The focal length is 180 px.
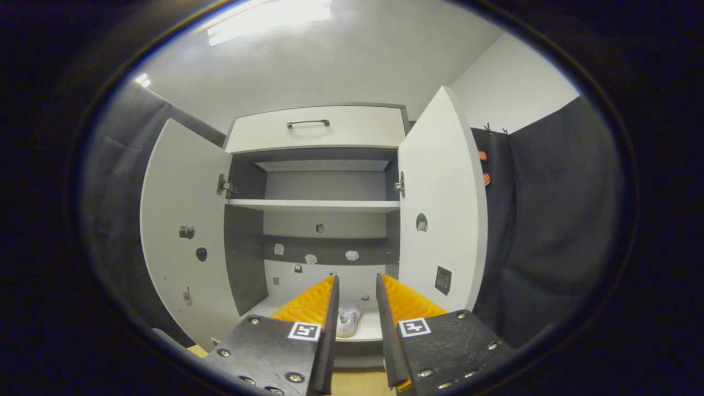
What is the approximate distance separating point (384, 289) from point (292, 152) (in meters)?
0.419

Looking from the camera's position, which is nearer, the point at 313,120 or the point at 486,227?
the point at 486,227

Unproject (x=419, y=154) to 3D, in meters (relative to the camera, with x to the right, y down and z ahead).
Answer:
(0.116, -0.095, 0.282)

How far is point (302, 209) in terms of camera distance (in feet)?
1.618

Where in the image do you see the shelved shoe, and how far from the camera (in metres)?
[348, 321], 0.477 metres

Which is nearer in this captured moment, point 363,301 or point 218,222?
point 218,222

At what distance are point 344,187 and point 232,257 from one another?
1.570 ft

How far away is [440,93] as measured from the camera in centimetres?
17.8

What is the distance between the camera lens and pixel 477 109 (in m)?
1.212

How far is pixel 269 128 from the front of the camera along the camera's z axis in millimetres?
412

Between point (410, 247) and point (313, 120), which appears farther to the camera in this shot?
point (313, 120)

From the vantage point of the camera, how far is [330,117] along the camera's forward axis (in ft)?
1.377

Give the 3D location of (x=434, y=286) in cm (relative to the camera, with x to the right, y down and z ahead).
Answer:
(11.5, 13.7, 20.7)

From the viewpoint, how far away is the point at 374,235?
652 millimetres

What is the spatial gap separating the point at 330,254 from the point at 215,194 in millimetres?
461

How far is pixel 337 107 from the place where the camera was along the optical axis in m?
0.428

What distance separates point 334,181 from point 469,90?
2.008 metres

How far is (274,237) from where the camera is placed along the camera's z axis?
639 mm
